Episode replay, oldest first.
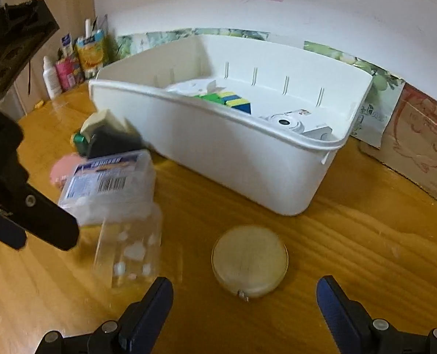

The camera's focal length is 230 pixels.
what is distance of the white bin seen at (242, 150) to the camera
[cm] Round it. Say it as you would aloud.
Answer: Sixteen centimetres.
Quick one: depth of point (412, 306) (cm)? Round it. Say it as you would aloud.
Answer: Eleven centimetres.
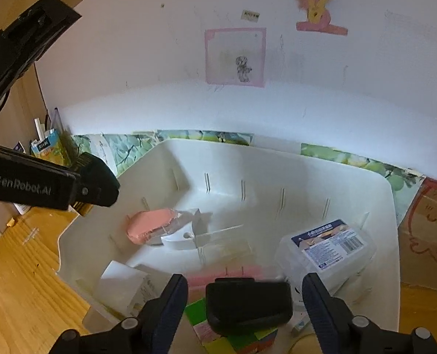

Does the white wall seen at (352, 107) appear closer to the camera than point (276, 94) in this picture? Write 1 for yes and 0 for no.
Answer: 1
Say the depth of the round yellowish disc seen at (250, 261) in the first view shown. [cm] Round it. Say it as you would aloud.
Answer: Fourteen centimetres.
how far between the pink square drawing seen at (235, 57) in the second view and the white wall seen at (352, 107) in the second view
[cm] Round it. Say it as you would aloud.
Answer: Fourteen centimetres.
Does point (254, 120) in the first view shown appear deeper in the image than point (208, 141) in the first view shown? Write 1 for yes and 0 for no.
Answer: 0
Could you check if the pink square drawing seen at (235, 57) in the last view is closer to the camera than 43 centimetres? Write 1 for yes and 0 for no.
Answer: 1
